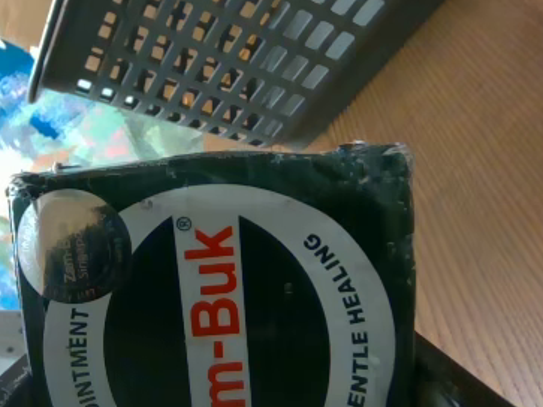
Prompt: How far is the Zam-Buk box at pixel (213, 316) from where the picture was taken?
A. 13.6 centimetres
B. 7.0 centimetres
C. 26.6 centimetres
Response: B

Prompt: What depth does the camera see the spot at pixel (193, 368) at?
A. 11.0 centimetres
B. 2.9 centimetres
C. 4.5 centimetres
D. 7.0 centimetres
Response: D

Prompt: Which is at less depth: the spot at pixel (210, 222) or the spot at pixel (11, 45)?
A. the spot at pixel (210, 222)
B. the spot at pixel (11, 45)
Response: A

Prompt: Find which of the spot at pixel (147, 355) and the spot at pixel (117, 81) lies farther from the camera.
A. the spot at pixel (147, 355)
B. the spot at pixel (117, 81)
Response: B

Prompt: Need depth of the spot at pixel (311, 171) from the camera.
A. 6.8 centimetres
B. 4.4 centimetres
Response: A

